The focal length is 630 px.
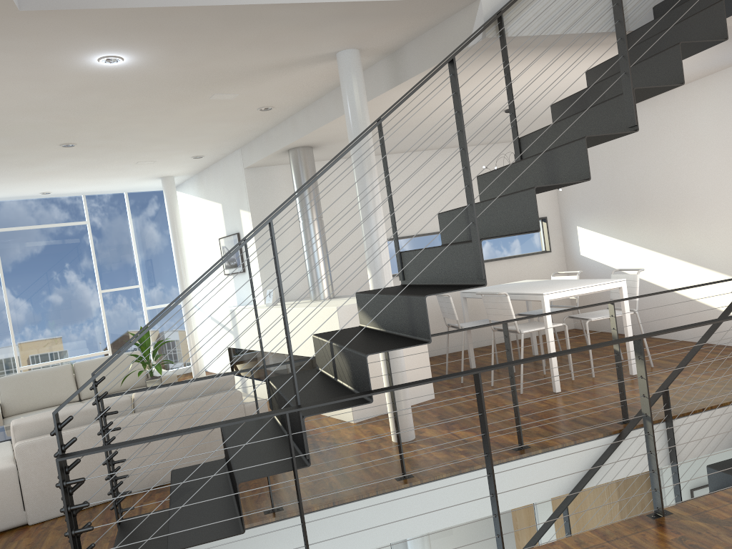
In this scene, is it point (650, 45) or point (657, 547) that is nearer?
point (657, 547)

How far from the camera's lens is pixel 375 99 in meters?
4.26

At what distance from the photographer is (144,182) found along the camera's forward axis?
7439 mm

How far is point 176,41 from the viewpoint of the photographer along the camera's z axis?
3.27 meters

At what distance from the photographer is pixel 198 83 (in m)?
4.01

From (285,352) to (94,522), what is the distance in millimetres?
2262

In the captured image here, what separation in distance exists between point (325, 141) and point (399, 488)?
328cm

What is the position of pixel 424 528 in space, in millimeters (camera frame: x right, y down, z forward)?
(300, 1210, 3229)

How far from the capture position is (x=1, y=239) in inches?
286

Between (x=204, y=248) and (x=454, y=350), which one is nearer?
(x=454, y=350)

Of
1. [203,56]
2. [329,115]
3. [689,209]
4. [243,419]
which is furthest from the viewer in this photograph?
[689,209]

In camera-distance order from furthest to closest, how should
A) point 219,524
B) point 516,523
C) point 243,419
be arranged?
point 516,523 > point 219,524 > point 243,419

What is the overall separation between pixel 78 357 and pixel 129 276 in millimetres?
1147

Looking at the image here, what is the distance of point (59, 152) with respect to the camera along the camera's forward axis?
533 cm

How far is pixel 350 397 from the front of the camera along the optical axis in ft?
6.89

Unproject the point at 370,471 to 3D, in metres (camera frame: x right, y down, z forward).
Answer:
(0.03, 0.99, 3.47)

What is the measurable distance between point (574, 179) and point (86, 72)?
2706 millimetres

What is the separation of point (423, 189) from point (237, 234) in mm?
2022

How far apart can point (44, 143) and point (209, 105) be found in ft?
4.75

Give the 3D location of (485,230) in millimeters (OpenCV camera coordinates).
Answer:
(520, -265, 2771)

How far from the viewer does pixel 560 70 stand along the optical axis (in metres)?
4.20

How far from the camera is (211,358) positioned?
7.98 metres

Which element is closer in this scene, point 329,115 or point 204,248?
point 329,115
